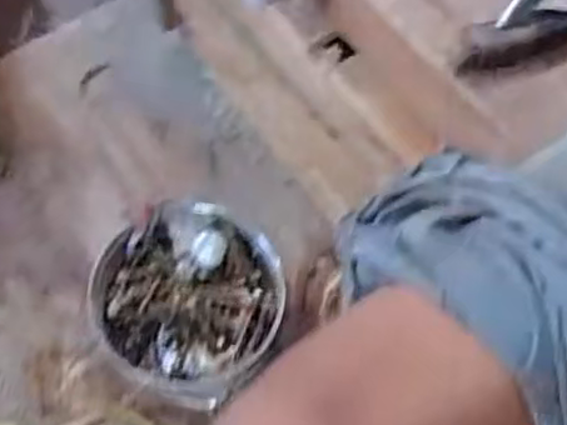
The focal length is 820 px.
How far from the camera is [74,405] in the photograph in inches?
29.07

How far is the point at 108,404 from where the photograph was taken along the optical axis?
738mm

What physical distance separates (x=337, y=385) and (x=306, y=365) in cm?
2.3

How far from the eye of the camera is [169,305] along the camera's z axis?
2.493 ft

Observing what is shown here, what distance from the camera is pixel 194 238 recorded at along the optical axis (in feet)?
2.48

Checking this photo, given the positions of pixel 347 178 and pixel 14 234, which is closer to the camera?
pixel 347 178

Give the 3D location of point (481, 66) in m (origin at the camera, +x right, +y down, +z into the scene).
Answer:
(0.129, -0.094, 0.550)

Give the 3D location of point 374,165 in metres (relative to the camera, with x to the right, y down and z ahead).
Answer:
(0.071, -0.036, 0.651)

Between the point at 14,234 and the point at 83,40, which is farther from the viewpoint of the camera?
the point at 83,40

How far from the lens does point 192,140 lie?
86.4cm

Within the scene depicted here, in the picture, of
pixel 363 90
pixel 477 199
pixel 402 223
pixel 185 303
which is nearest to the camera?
pixel 477 199

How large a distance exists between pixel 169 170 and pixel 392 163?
299mm

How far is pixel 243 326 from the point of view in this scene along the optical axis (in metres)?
0.74

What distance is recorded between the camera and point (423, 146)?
606 millimetres

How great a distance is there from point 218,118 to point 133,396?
0.30 meters

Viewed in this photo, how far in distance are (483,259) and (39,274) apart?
53.9cm

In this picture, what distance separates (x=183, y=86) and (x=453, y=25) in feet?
1.22

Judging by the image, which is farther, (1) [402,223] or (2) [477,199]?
(1) [402,223]

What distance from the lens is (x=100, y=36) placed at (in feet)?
2.94

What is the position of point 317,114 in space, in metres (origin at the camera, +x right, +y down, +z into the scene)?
(0.028, -0.081, 0.698)

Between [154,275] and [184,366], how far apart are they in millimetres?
89

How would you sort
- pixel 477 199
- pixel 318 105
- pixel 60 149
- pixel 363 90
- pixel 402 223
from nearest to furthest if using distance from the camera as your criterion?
1. pixel 477 199
2. pixel 402 223
3. pixel 363 90
4. pixel 318 105
5. pixel 60 149

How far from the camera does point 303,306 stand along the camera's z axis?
77.7 centimetres
